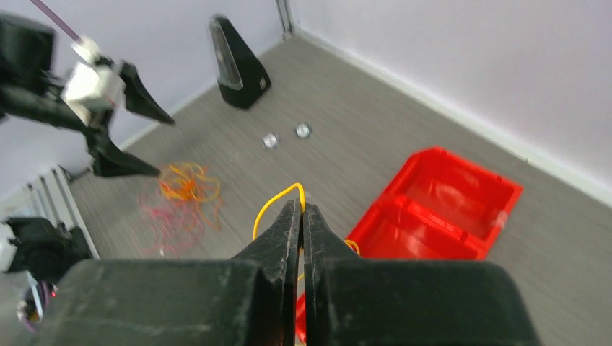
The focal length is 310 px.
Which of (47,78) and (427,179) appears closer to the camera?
(47,78)

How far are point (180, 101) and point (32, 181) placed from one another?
39.8cm

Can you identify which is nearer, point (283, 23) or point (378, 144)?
point (378, 144)

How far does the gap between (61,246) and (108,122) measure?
258mm

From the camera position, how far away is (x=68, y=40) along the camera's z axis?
62.8 cm

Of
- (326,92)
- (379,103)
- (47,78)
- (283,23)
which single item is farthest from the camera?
(283,23)

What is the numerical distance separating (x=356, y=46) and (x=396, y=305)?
2.719 ft

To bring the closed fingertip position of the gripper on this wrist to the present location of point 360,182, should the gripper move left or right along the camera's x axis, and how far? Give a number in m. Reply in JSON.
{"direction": "right", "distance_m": 0.104}

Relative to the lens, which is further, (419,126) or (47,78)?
(419,126)

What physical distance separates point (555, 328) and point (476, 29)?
0.467 meters

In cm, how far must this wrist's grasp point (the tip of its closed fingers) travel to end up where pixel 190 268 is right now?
11.6

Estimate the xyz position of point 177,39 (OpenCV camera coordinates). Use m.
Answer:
(-0.322, -0.334, 0.768)

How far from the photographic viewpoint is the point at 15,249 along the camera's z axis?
460 millimetres

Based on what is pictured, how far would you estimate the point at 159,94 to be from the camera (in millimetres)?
821

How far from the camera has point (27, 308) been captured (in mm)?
566

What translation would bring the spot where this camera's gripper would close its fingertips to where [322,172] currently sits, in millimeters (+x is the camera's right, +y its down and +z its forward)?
(33, -20, 475)

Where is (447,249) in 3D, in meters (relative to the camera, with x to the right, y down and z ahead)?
(0.209, 0.114, 0.467)

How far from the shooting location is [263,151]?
0.680 meters

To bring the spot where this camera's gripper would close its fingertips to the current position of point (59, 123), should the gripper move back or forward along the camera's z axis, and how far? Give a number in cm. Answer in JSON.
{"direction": "forward", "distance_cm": 24.7}

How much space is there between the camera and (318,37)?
874 millimetres

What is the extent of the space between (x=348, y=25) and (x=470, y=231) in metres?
0.544

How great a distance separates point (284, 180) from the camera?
62.9cm

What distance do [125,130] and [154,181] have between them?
0.215 metres

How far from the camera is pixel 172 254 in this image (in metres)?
0.581

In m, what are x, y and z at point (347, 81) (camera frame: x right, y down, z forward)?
(0.096, -0.226, 0.757)

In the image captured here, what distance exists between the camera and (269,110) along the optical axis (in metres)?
0.745

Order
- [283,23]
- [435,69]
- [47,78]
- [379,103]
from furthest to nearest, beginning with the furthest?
[283,23] > [379,103] > [435,69] > [47,78]
